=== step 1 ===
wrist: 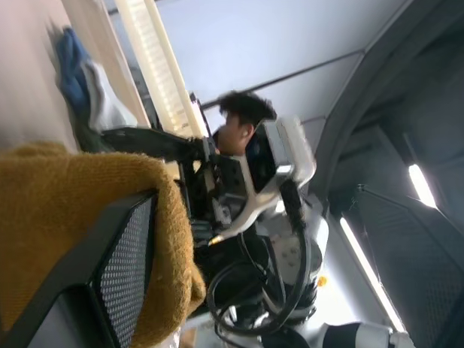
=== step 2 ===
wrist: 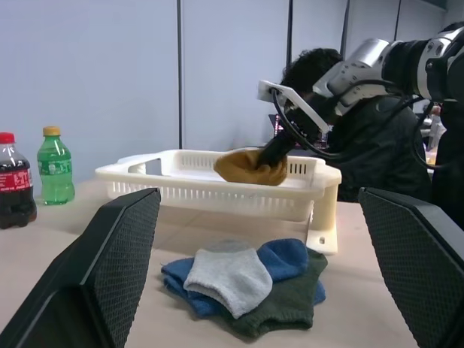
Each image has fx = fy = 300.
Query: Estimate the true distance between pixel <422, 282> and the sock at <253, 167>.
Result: approx. 15.1 inches
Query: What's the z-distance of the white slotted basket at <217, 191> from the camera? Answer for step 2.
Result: approx. 16.2 inches
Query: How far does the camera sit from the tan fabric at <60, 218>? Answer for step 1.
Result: approx. 4.2 inches
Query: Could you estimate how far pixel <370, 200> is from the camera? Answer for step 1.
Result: approx. 3.7 inches
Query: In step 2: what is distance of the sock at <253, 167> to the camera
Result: approx. 17.7 inches
